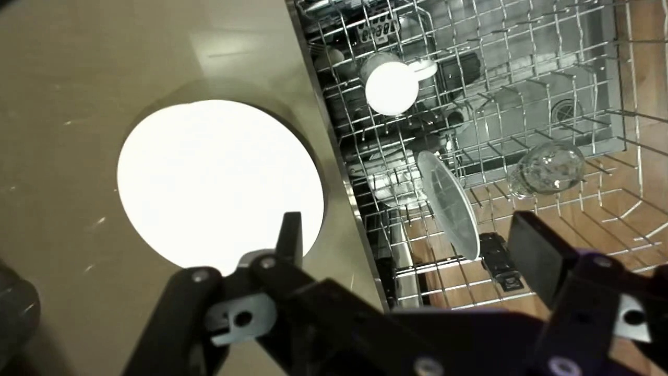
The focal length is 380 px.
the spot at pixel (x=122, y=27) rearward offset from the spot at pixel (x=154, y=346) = 30.0 cm.
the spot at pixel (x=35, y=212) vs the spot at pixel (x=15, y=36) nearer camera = The spot at pixel (x=15, y=36).
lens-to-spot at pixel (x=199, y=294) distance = 10.0 cm.
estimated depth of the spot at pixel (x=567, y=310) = 8.7 cm.
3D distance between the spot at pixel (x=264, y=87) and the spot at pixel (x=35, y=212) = 33.9 cm.
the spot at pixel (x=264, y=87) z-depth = 38.7 cm.
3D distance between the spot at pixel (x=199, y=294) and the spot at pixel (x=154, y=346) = 1.9 cm.
